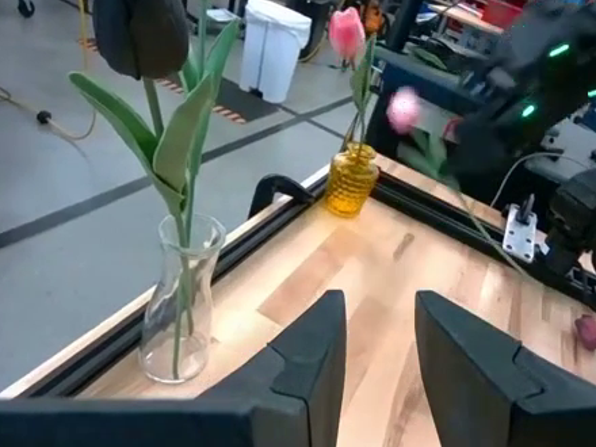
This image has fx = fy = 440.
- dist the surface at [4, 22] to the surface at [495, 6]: 398 centimeters.
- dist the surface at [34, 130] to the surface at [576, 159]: 232 centimeters.
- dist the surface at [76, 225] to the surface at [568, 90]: 176 centimeters.
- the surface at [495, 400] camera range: 6 centimeters.
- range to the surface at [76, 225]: 177 centimeters.
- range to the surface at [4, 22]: 325 centimeters.
